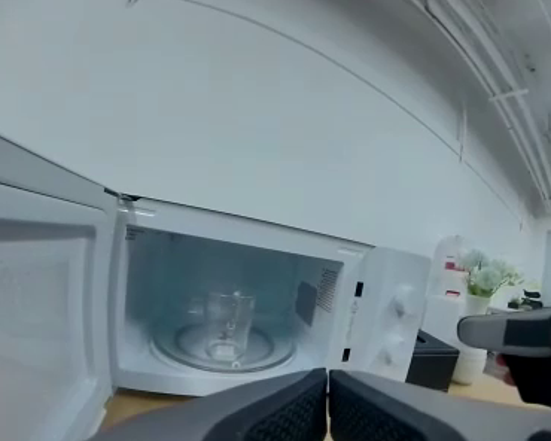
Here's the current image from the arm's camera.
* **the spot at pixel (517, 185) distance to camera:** 232 cm
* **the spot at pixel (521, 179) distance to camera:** 243 cm
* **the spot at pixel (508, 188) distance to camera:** 215 cm
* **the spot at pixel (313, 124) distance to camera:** 118 cm
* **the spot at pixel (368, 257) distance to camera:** 30 cm
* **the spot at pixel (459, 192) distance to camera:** 166 cm
